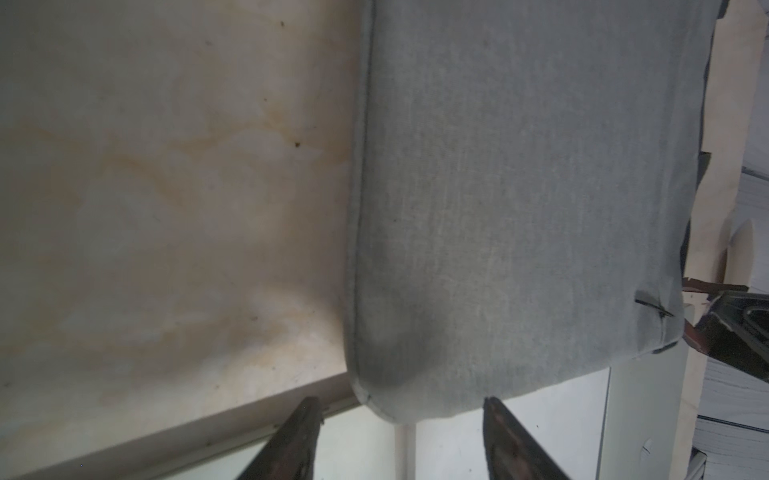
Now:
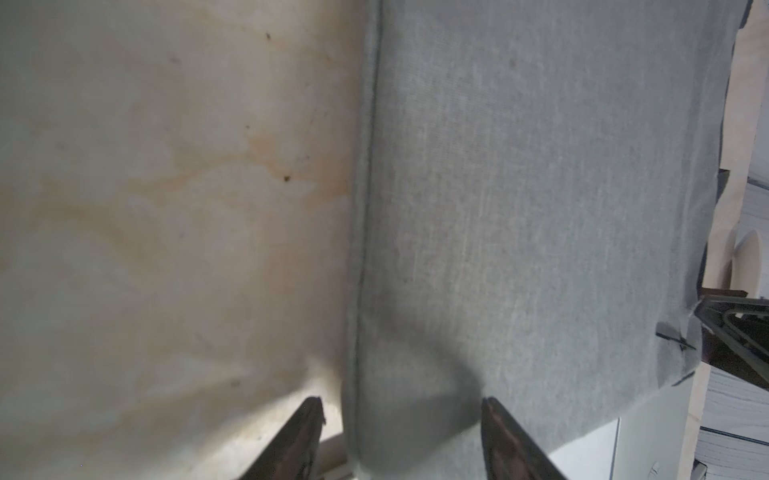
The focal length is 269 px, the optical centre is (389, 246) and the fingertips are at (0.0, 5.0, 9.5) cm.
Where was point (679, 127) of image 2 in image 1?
[654, 108]
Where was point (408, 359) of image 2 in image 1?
[399, 290]
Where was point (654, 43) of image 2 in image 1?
[626, 30]
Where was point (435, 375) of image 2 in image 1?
[422, 307]
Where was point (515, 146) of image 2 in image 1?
[489, 113]
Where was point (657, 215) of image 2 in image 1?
[633, 189]
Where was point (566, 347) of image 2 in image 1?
[541, 296]
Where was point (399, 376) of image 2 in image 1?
[391, 303]
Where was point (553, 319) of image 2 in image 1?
[527, 268]
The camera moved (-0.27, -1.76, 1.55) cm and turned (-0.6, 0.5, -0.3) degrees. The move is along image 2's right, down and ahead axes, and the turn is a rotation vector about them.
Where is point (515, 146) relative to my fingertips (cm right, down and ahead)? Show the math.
Match in image 1: (489, 113)
Lens distortion: small, but non-square pixels can throw off triangulation
Depth by eye ≈ 9.2 cm
Right of the camera ≈ 4.3 cm
Down from the camera ≈ -3.2 cm
From the fingertips = (right, down, depth) - fingertips = (4.3, -3.2, 9.2) - (0.0, 5.0, 9.5) = (4.3, -8.2, -0.3) cm
Would closing now pinch that exact spot? no
